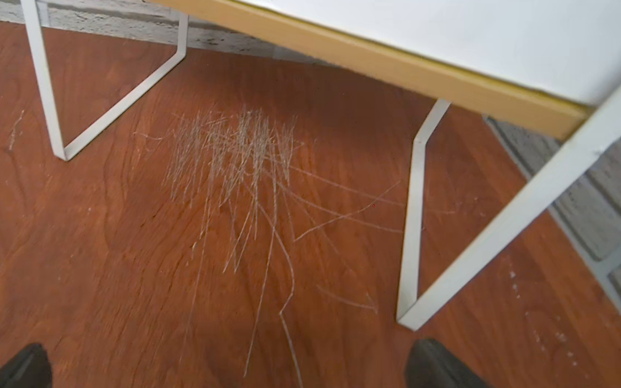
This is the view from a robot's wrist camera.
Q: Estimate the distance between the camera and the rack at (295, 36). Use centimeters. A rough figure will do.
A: ~17 cm.
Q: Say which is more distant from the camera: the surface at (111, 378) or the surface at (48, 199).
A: The surface at (48, 199).
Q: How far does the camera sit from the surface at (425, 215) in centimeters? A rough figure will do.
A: ~35 cm.
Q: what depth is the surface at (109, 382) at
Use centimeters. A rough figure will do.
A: ~20 cm.
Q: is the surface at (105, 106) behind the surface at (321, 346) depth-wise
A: Yes.
